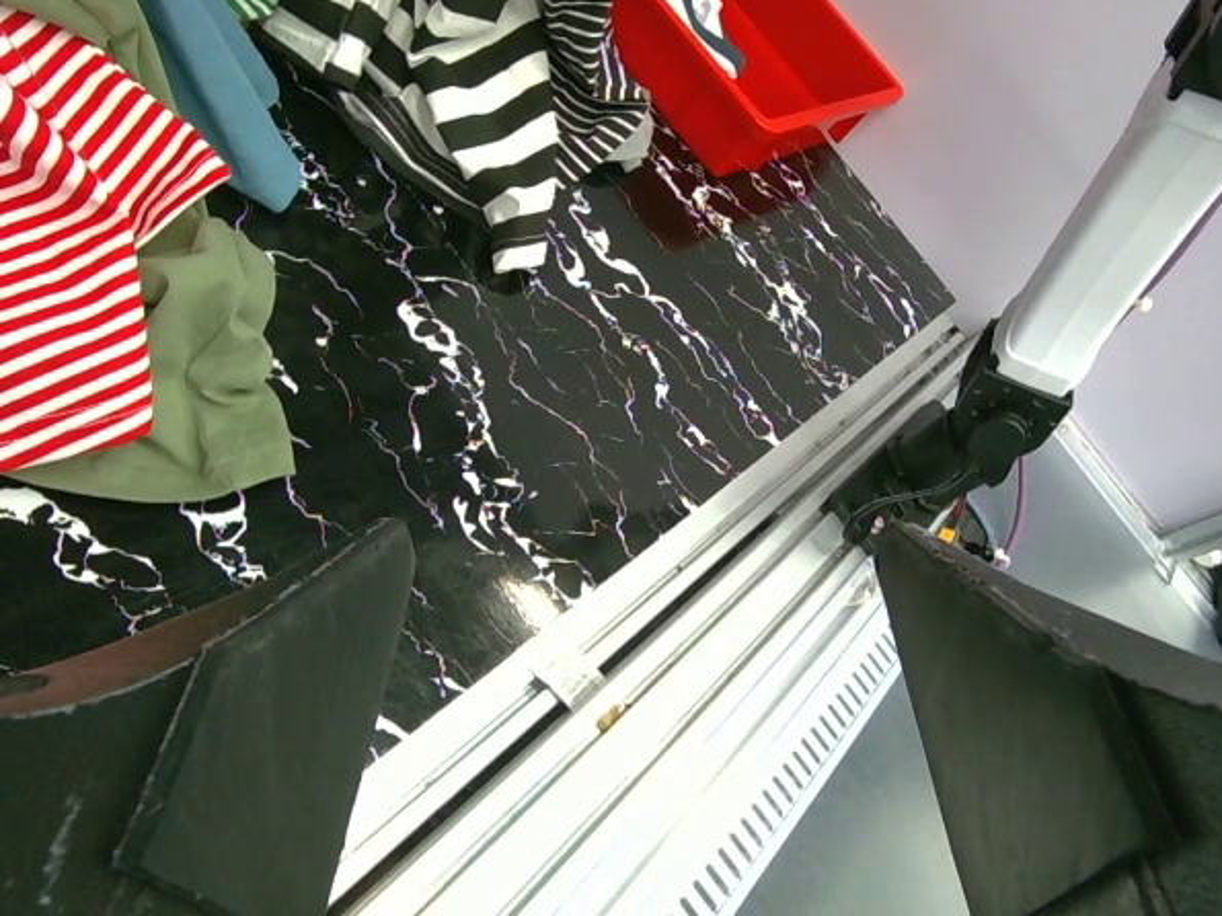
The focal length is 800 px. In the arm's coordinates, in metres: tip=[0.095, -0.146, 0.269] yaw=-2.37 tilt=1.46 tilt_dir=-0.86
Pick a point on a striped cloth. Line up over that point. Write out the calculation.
Striped cloth: pixel (97, 161)
Going straight down, the gripper lands at: (332, 765)
Offset right in the picture ≈ -0.158 m
Offset up in the picture ≈ 0.203 m
Picture right, in the arm's axes = (cos(yaw), sin(yaw)) = (cos(-2.37), sin(-2.37)) = (-0.717, -0.697)
Picture up, in the arm's axes = (-sin(yaw), cos(yaw)) = (0.697, -0.717)
Move = offset right * picture right + offset up * picture up = -0.158 * (-0.717, -0.697) + 0.203 * (0.697, -0.717) = (0.255, -0.035) m
Target = tip + move = (0.095, -0.146) + (0.255, -0.035) = (0.350, -0.181) m
Distance to move = sqrt(0.255^2 + (-0.035)^2) = 0.257 m
Already lined up (within 0.02 m)? 0.257 >= 0.02, so no
